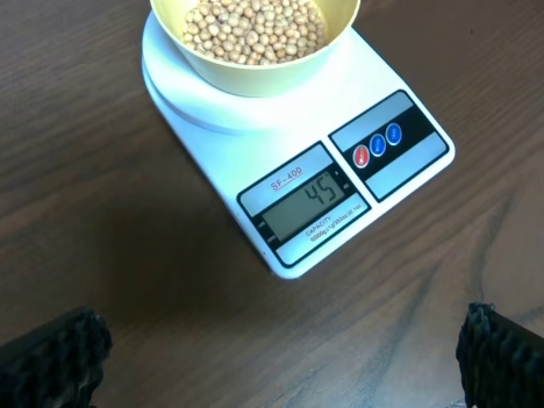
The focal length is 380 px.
The approach-axis offset between the TCP and the scale near (313,156) is 16 centimeters.
The side of the gripper that the display near (319,194) is on is the right.
The TCP must translate sideways to align with the bowl near (243,80), by 2 centimeters to the left.
Looking down the gripper's axis, the fingertips are behind the bowl near (243,80) by 14 centimeters.
Along the gripper's pointing direction, the display near (319,194) lies ahead of the fingertips by 15 centimeters.
